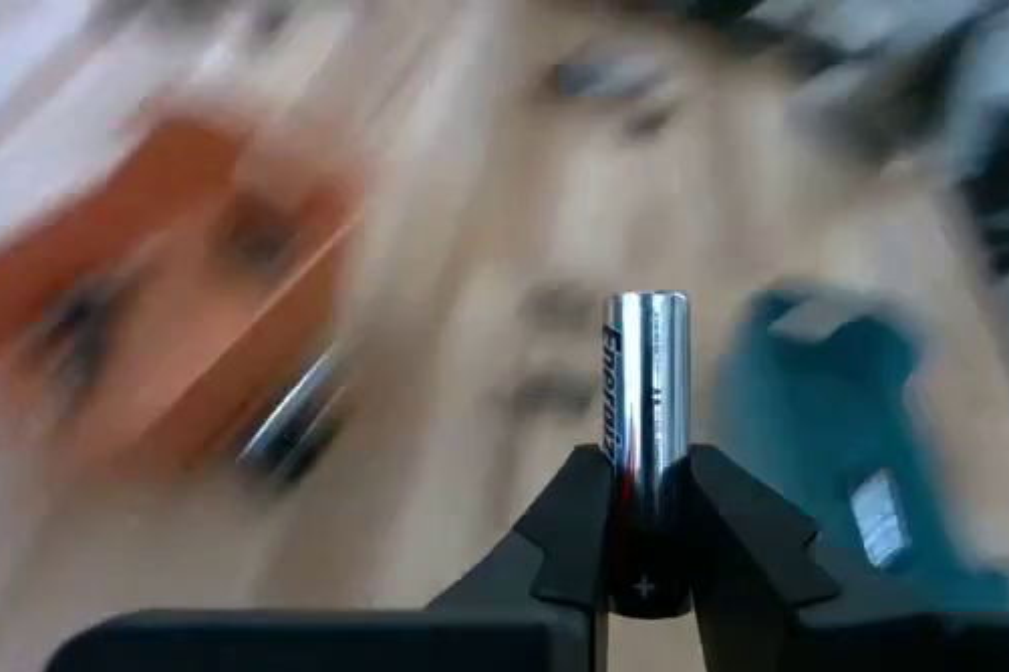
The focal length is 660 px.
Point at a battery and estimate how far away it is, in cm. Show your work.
Location: (645, 314)
Opposite edges: (646, 292), (646, 616)
Size in pixels = 616 − 292 = 324 px
Actual size ≈ 4.5 cm
Depth = focal length × actual size ÷ size in pixels = 660 × 4.5 ÷ 324 = 9.2 cm
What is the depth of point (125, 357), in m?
0.255
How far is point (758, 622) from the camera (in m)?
0.069
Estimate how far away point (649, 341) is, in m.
0.093
